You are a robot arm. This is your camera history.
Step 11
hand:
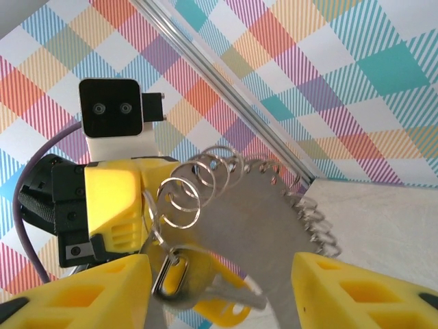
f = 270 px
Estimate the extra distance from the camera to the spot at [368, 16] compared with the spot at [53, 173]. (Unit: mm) 237 mm
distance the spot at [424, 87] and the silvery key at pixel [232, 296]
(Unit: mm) 505 mm
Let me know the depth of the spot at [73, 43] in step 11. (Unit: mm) 717 mm
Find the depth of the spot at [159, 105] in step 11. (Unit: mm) 212 mm
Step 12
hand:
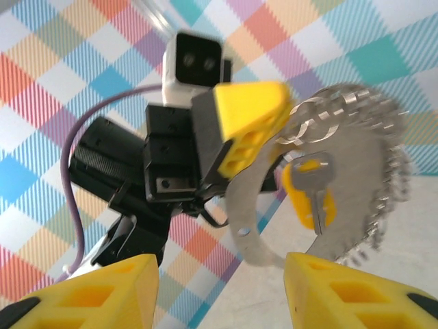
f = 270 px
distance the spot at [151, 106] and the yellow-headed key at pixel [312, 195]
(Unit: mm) 122 mm
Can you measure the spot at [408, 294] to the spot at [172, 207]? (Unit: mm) 215 mm
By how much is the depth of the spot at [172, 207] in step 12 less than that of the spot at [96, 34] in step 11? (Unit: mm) 479 mm
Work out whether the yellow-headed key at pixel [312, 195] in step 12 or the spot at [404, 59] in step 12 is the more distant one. The spot at [404, 59] in step 12
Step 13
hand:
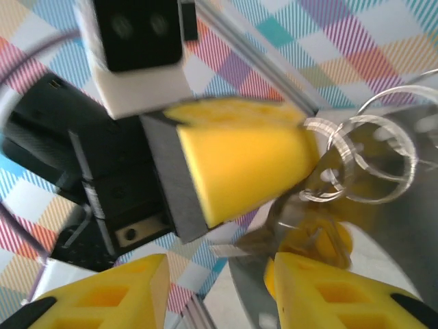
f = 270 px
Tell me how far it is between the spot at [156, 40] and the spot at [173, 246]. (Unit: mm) 764 mm
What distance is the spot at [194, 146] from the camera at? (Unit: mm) 86 mm
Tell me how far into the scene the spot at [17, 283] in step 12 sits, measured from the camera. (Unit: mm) 655 mm
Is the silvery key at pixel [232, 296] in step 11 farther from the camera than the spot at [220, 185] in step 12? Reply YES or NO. NO
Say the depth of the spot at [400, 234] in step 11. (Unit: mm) 568 mm
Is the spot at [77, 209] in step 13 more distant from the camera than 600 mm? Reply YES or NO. NO
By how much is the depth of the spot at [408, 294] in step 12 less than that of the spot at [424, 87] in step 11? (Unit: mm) 381 mm
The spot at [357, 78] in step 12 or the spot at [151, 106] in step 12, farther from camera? The spot at [357, 78] in step 12
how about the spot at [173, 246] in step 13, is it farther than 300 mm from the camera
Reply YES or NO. YES
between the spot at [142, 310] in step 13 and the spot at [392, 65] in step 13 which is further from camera The spot at [392, 65] in step 13
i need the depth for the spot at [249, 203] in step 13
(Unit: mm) 83 mm
